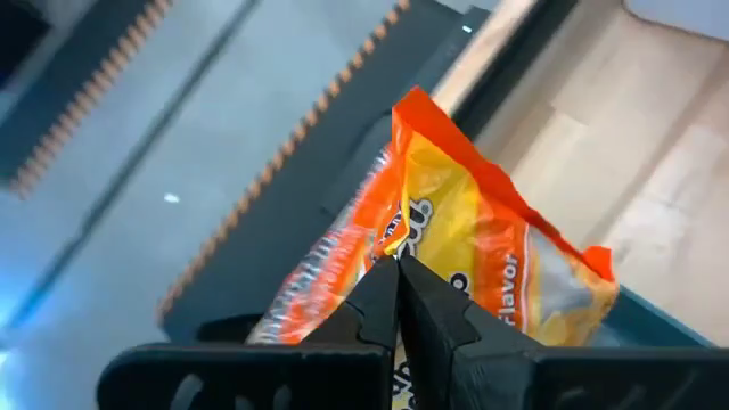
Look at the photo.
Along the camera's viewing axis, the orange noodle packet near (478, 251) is 0.12m out.
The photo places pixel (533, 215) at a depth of 0.13m.
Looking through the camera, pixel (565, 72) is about 0.24m away.
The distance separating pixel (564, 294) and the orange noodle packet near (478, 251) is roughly 0.04m.
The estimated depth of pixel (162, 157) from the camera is 1.48m.
